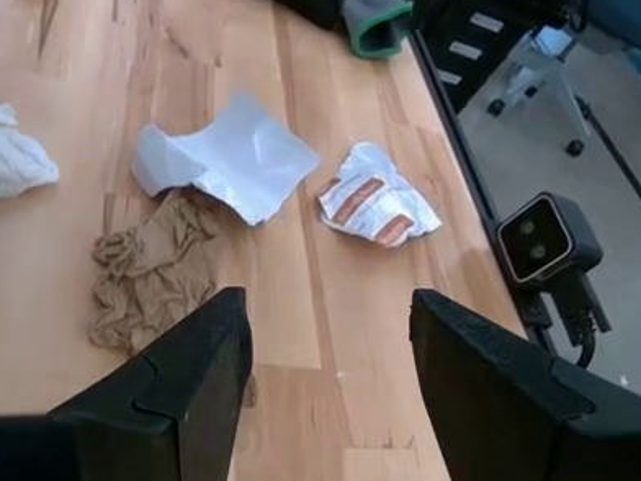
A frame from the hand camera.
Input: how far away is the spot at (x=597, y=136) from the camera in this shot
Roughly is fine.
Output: ~2.65 m.
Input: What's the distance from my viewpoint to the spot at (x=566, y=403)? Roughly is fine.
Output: ~0.06 m.
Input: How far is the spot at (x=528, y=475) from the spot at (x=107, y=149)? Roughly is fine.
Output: ~0.25 m.
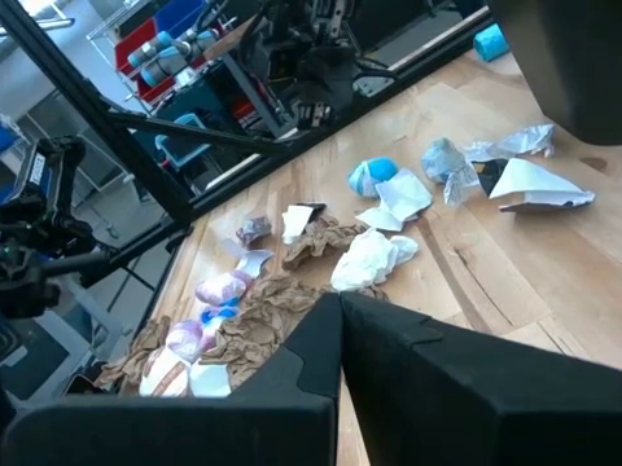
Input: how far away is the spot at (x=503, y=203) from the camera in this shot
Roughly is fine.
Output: ~0.31 m.
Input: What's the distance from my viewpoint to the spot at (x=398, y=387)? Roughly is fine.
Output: ~0.06 m.
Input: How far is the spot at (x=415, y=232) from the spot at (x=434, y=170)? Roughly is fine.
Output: ~0.07 m.
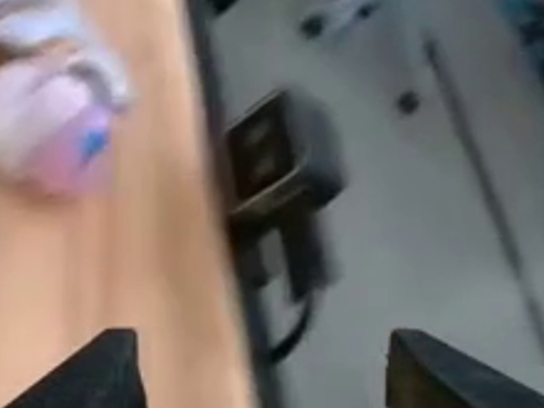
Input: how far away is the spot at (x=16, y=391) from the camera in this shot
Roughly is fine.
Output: ~0.23 m.
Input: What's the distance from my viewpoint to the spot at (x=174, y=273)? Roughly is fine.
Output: ~0.31 m.
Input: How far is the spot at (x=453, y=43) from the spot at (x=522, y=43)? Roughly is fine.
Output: ~0.83 m.
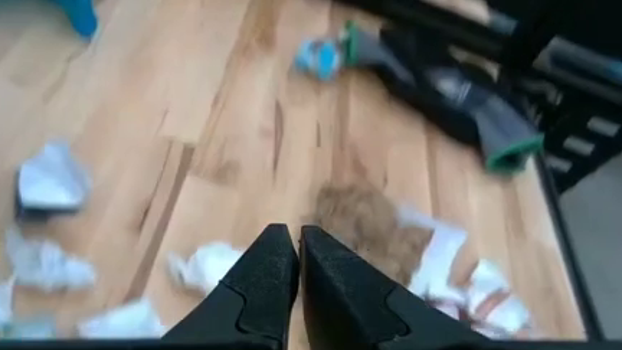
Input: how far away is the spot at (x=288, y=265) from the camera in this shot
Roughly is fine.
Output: ~0.08 m.
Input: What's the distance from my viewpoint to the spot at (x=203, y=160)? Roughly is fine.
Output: ~0.38 m.
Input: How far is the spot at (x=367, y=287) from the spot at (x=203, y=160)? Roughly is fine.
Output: ~0.32 m.
